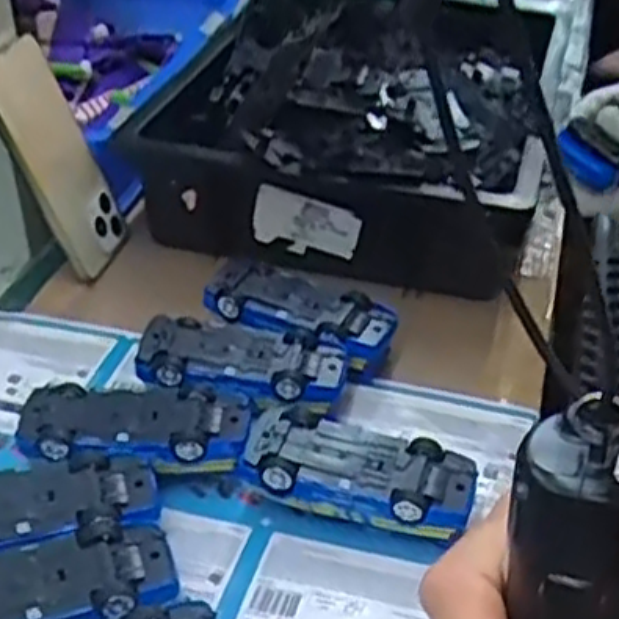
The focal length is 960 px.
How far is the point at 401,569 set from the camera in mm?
524

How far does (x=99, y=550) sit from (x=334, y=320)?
235mm

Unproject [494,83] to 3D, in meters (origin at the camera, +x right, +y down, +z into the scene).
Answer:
(0.206, -0.249, 1.090)

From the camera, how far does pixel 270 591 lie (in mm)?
504

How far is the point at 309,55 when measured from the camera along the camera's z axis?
887mm

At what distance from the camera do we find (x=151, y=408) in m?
0.572

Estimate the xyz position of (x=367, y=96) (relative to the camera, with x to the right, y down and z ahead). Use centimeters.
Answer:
(5.0, -18.0, 84.0)

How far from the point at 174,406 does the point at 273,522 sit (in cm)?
9.3

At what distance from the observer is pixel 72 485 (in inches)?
20.39

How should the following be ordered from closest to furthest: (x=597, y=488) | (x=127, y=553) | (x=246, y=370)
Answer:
(x=597, y=488) → (x=127, y=553) → (x=246, y=370)

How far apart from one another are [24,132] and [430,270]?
1.011ft

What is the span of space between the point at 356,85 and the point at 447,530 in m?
0.471

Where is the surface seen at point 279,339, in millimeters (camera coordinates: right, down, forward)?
(-19, 20, 631)

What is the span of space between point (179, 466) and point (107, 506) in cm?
5.6

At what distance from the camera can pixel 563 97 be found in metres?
1.116

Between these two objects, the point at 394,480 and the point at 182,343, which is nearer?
the point at 394,480

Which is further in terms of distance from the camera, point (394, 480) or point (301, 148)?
point (301, 148)

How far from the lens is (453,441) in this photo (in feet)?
2.007

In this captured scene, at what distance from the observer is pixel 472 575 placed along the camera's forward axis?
0.242 metres

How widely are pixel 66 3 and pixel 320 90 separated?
343mm

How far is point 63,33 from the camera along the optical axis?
0.998 m

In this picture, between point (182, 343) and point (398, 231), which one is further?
point (398, 231)

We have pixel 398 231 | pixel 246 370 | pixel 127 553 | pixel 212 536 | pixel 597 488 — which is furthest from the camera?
pixel 398 231
